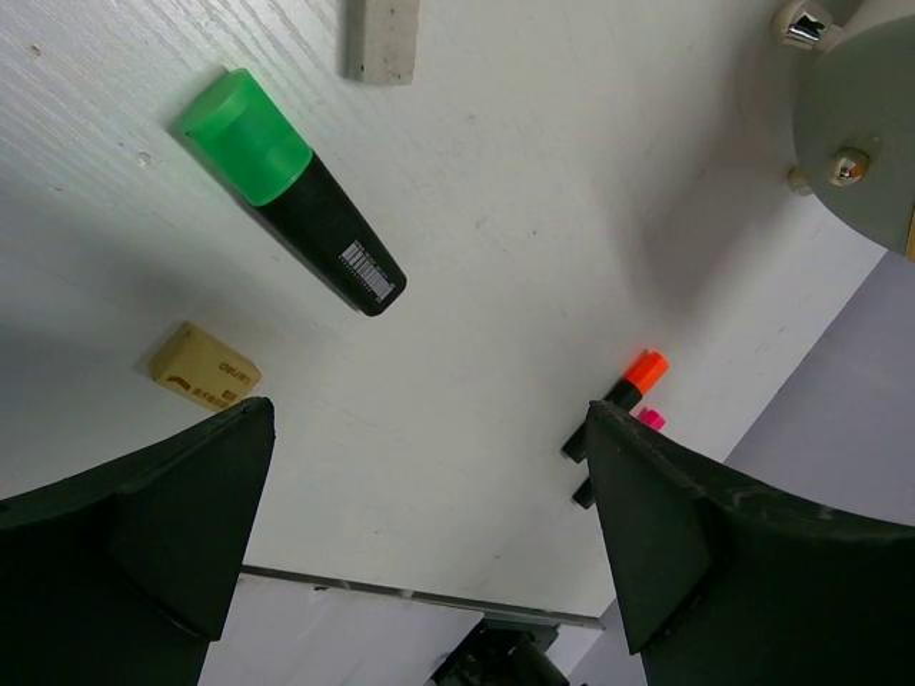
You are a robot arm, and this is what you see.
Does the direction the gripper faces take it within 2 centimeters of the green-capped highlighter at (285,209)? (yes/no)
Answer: No.
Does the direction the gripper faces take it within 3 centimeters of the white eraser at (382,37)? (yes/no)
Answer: No.
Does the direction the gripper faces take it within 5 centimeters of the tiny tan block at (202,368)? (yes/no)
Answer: No.
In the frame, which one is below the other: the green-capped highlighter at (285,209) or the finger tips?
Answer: The finger tips.
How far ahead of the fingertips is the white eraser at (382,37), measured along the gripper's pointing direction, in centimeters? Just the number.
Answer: 11.0
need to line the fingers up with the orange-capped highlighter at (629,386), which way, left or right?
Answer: right
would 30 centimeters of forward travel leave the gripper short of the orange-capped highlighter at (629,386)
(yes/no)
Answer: No.
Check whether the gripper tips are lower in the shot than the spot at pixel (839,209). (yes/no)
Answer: Yes.
